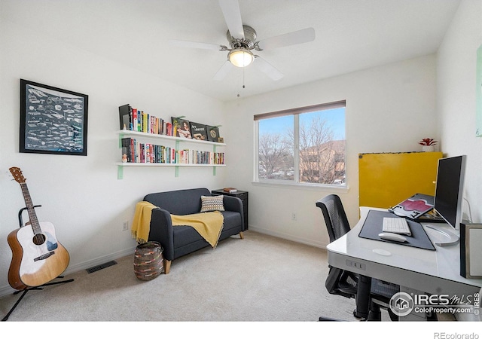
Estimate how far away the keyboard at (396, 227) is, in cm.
138.1
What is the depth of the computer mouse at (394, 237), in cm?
115.0
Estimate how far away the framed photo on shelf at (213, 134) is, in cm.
381.8
